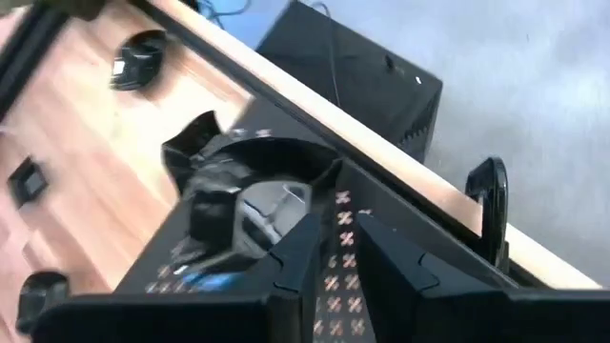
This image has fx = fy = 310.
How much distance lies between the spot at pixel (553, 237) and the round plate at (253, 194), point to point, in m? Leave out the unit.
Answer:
1.123
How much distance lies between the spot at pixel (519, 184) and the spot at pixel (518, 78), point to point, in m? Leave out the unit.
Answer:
0.367
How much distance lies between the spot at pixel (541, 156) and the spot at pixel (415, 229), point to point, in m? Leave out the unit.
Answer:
1.101
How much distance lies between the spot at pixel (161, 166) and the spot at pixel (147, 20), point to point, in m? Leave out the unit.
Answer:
0.233
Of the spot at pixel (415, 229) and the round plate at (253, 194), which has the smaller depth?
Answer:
spot at pixel (415, 229)
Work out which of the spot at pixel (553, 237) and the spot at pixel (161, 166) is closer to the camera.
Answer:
spot at pixel (161, 166)
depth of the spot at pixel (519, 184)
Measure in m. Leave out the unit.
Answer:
1.006
